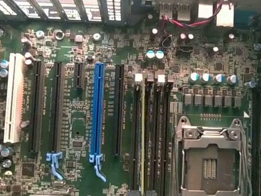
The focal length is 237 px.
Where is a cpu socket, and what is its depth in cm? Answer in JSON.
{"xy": [209, 167], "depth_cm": 24.0}
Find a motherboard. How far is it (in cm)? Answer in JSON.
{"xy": [78, 43], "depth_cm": 24.4}
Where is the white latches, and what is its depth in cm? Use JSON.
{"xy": [138, 77], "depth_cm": 22.5}
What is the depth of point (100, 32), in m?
0.246
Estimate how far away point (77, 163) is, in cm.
23.6
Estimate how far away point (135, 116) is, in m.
0.241
